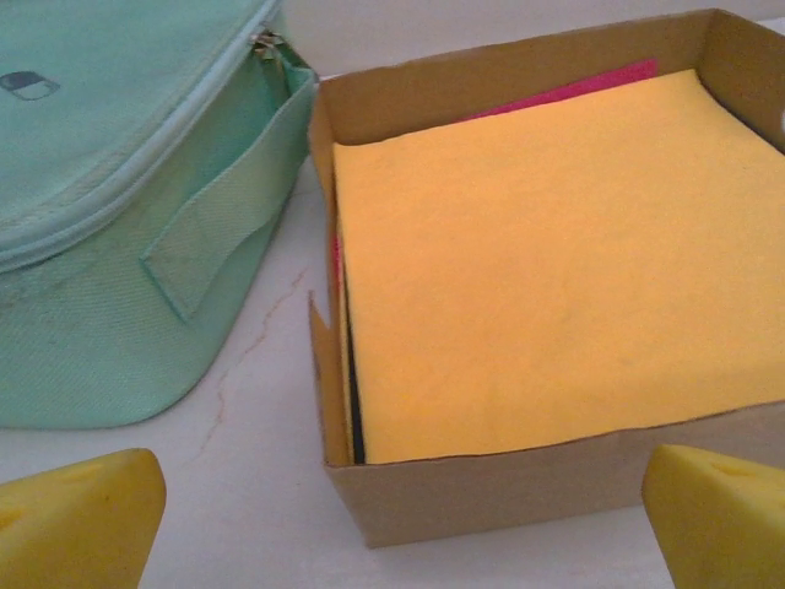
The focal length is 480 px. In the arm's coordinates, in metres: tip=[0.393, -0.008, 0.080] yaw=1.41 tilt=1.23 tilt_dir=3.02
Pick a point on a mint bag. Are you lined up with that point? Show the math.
Mint bag: pixel (111, 244)
Where the gripper would land, going straight down: (426, 570)
Offset right in the image ≈ -0.089 m
Offset up in the image ≈ 0.074 m
Image right, in the arm's axes = (cos(yaw), sin(yaw)) = (cos(1.41), sin(1.41)) = (0.160, 0.987)
Image up, in the arm's axes = (-sin(yaw), cos(yaw)) = (-0.987, 0.160)
Move = offset right × image right + offset up × image up = -0.089 × (0.160, 0.987) + 0.074 × (-0.987, 0.160) = (-0.087, -0.076) m
Target = tip + move = (0.393, -0.008) + (-0.087, -0.076) = (0.306, -0.084) m
Distance to move = √((-0.087)² + (-0.076)²) = 0.116 m
Lined up (within 0.02 m)? 0.116 ≥ 0.02, so no
